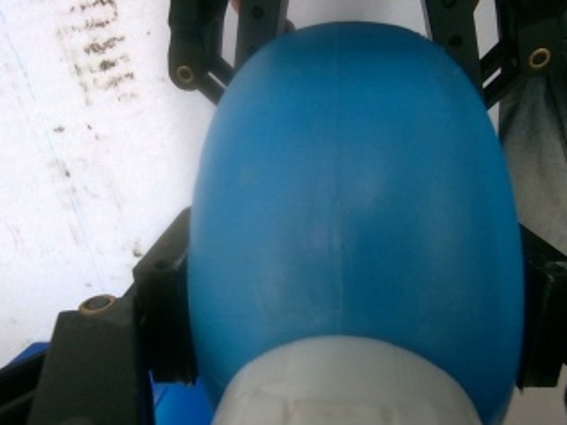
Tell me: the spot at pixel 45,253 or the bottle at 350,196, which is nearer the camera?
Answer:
The bottle at 350,196, I think.
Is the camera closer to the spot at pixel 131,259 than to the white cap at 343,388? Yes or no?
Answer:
No
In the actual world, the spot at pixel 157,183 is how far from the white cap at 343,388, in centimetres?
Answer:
~24.9 centimetres
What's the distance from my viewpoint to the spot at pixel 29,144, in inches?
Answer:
It's about 11.2 inches away.
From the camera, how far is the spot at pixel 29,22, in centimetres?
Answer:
25.3 centimetres, roughly.
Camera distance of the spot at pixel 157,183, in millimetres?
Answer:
Somewhere near 280 millimetres.
